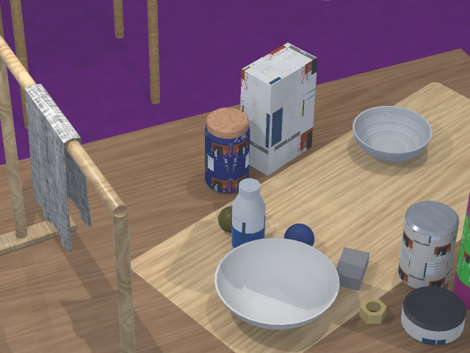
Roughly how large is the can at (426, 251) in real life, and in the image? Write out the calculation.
Real span: about 12.0 cm
Endpoints: (422, 286), (434, 201)
Span in pixels = sqrt((434 - 422)^2 + (286 - 201)^2) = 86 px
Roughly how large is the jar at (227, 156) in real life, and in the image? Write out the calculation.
Real span: about 13.2 cm
Endpoints: (227, 107), (227, 193)
Span in pixels = 193 - 107 = 86 px
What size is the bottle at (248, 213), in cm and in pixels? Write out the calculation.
Real span: about 9.4 cm
Endpoints: (248, 241), (249, 177)
Span in pixels = sqrt((249 - 248)^2 + (241 - 177)^2) = 64 px
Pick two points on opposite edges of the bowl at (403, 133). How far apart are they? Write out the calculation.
Real span: about 12.4 cm
Endpoints: (354, 133), (432, 133)
Span in pixels = 432 - 354 = 78 px
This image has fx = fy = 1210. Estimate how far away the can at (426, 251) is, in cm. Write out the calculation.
Distance = focal length * real span / span in pixels = 1210 * 12.0 / 86 = 168.8 cm
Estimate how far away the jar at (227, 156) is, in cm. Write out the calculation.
Distance = focal length * real span / span in pixels = 1210 * 13.2 / 86 = 185.7 cm
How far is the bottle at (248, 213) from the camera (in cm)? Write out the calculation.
Distance = focal length * real span / span in pixels = 1210 * 9.4 / 64 = 177.7 cm
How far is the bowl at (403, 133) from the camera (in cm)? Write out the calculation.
Distance = focal length * real span / span in pixels = 1210 * 12.4 / 78 = 192.4 cm
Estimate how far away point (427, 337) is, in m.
1.607
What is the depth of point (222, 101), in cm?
358.9
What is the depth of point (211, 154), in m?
1.818
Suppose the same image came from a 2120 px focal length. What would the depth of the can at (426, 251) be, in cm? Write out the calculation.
Distance = focal length * real span / span in pixels = 2120 * 12.0 / 86 = 295.8 cm
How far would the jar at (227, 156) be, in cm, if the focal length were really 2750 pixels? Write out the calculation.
Distance = focal length * real span / span in pixels = 2750 * 13.2 / 86 = 422.1 cm
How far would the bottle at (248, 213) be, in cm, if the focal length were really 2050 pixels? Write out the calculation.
Distance = focal length * real span / span in pixels = 2050 * 9.4 / 64 = 301.1 cm
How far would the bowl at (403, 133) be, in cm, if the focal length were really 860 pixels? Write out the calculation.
Distance = focal length * real span / span in pixels = 860 * 12.4 / 78 = 136.7 cm
